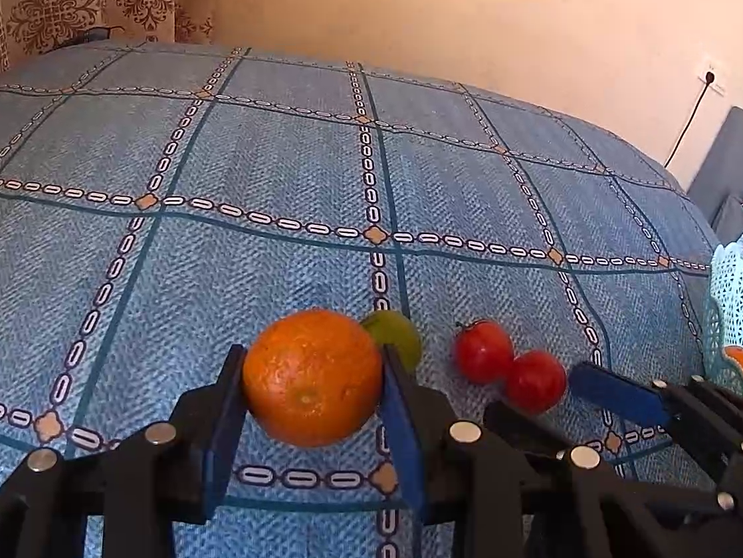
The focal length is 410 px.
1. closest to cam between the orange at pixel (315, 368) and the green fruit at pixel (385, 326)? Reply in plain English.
Comparing the orange at pixel (315, 368) with the green fruit at pixel (385, 326), the nearer to the camera is the orange.
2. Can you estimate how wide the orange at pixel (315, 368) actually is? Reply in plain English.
To grasp the orange at pixel (315, 368), the gripper must open about 3.7 centimeters.
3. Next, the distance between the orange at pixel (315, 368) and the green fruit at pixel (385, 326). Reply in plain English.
The 3D distance between the orange at pixel (315, 368) and the green fruit at pixel (385, 326) comes to 6.2 centimeters.
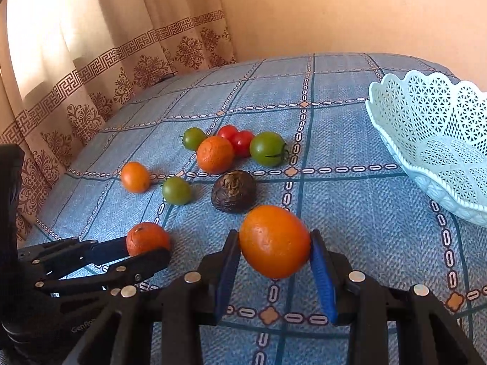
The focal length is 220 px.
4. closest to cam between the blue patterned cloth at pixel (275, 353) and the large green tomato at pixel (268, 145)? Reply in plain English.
Comparing the blue patterned cloth at pixel (275, 353) with the large green tomato at pixel (268, 145), the nearer to the camera is the blue patterned cloth.
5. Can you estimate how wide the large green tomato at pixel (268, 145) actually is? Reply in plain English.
To grasp the large green tomato at pixel (268, 145), the gripper must open about 3.3 centimeters.
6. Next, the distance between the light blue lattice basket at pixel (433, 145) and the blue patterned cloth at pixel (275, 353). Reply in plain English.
The 3D distance between the light blue lattice basket at pixel (433, 145) and the blue patterned cloth at pixel (275, 353) comes to 23.1 centimeters.
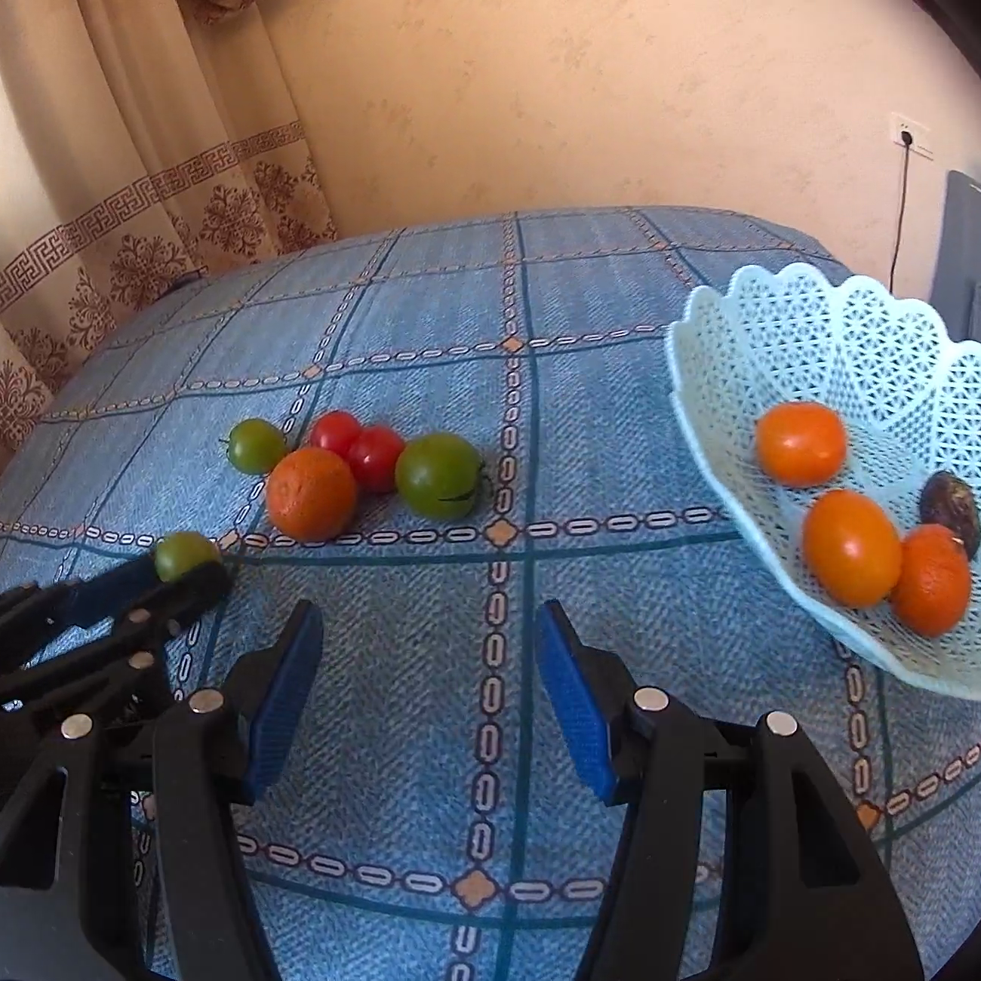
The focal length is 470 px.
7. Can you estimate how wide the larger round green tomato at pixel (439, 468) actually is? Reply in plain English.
To grasp the larger round green tomato at pixel (439, 468), the gripper must open about 3.3 centimeters.
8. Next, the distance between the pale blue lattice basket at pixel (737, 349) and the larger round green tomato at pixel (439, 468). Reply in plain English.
The 3D distance between the pale blue lattice basket at pixel (737, 349) and the larger round green tomato at pixel (439, 468) comes to 14.5 centimeters.
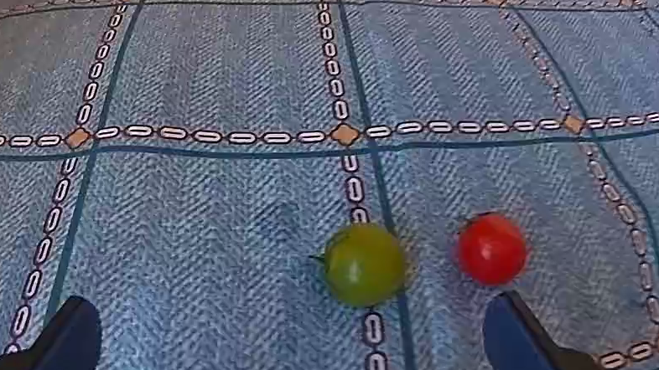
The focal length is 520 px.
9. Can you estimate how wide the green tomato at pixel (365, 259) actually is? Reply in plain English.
To grasp the green tomato at pixel (365, 259), the gripper must open about 2.8 centimeters.
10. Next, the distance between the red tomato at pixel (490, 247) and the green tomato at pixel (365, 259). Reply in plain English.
The 3D distance between the red tomato at pixel (490, 247) and the green tomato at pixel (365, 259) comes to 4.8 centimeters.
